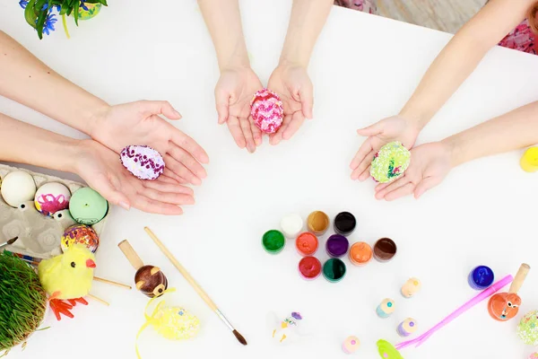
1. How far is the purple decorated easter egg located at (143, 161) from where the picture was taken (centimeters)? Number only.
79.1
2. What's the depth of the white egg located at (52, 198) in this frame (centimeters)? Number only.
77.8
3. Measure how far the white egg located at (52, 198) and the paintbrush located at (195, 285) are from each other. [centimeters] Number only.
20.5
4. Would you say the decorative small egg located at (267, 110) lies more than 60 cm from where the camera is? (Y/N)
Y
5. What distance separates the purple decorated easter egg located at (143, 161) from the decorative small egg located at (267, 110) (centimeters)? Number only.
17.0
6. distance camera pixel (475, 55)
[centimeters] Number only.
84.2
